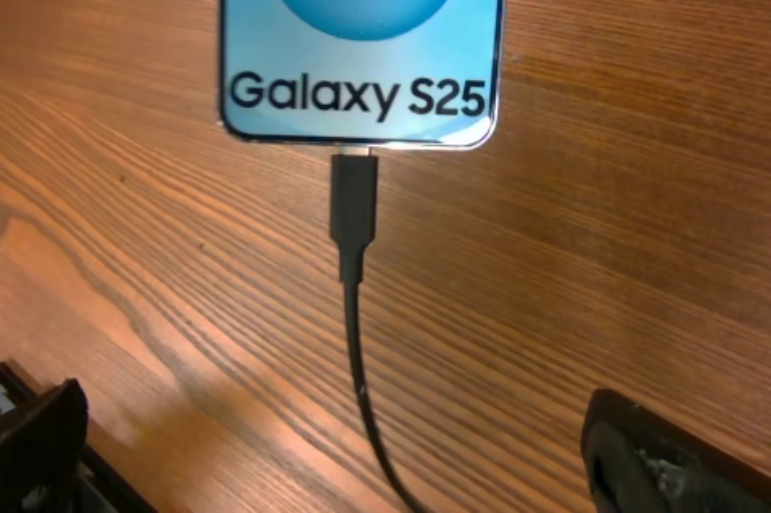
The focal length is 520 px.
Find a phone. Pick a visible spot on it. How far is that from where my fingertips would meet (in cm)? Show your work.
Where the fingertips would meet: pixel (333, 413), depth: about 9.5 cm
Phone: pixel (362, 13), depth: about 12.5 cm
Forward = object depth - fingertip depth = 12.5 - 9.5 = 3.0 cm
Right of the fingertips: about 0.7 cm
Down from the fingertips: about -8.5 cm
Straight-line distance = sqrt(forward^2 + right^2 + down^2) = sqrt(3.0^2 + 0.7^2 + (-8.5)^2) = 9.0 cm
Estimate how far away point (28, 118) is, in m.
0.49
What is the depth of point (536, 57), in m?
0.28
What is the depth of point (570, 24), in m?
0.27
